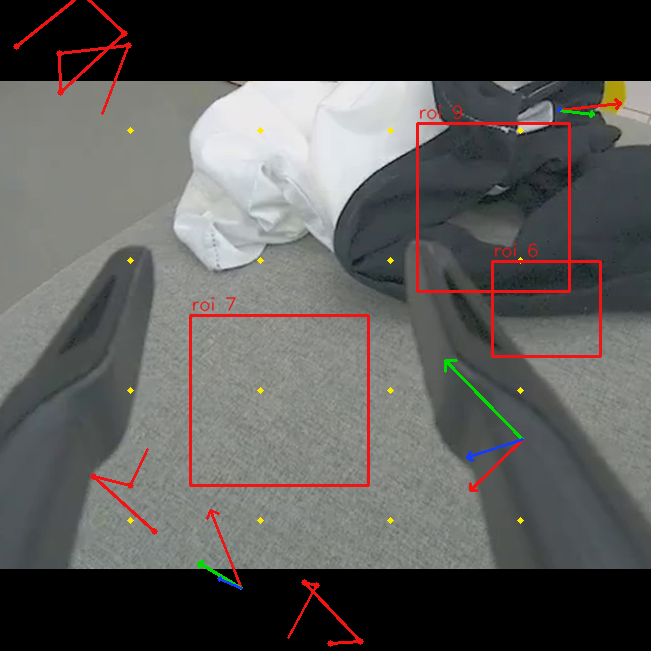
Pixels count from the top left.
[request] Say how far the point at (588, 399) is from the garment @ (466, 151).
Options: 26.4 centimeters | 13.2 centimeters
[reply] 13.2 centimeters
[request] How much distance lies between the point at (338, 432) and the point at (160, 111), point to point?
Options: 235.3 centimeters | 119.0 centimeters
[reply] 119.0 centimeters
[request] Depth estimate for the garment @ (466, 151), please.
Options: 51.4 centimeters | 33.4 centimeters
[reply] 33.4 centimeters
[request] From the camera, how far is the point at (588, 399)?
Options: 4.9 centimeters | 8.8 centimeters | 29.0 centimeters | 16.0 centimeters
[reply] 29.0 centimeters
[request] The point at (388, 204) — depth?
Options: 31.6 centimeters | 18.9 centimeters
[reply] 31.6 centimeters
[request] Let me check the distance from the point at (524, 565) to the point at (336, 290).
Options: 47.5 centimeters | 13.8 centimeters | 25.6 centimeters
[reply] 25.6 centimeters
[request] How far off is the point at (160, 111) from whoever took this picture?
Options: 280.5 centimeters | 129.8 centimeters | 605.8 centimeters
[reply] 129.8 centimeters
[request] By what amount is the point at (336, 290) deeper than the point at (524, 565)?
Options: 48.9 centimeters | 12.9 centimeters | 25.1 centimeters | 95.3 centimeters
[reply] 25.1 centimeters
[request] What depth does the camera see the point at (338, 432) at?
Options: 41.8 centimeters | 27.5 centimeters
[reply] 27.5 centimeters
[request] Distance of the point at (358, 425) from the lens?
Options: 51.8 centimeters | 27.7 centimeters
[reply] 27.7 centimeters
